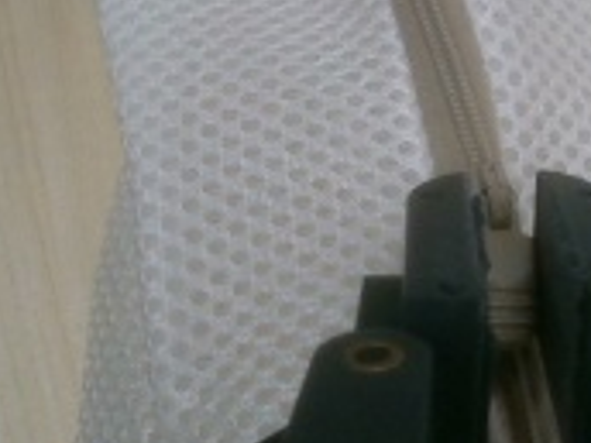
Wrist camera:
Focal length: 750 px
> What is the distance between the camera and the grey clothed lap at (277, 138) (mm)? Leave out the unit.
Not found.
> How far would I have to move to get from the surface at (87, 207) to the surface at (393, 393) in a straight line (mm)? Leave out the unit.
117
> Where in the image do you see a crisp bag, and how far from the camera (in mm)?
No crisp bag in this image.
